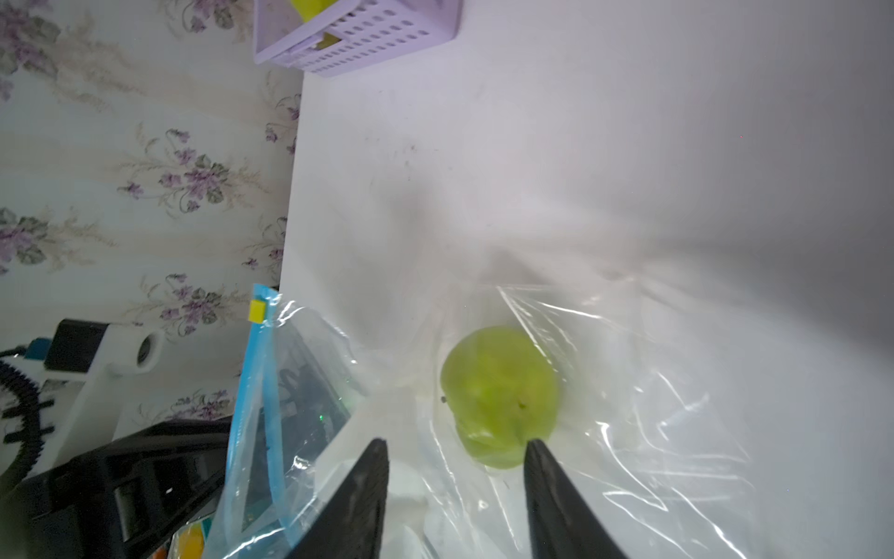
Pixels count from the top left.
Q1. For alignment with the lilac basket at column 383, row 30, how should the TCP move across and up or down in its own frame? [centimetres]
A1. 5.4cm left, 14.0cm up.

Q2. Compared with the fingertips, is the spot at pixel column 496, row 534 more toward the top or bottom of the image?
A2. Bottom.

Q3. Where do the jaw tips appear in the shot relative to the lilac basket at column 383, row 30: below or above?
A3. Below.

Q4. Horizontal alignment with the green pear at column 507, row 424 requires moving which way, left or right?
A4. Right.

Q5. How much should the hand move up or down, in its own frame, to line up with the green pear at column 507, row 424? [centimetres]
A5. 4.4cm down.

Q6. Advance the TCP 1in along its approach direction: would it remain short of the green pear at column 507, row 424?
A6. Yep.

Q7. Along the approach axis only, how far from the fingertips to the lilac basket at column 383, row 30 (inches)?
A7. 9.3in.

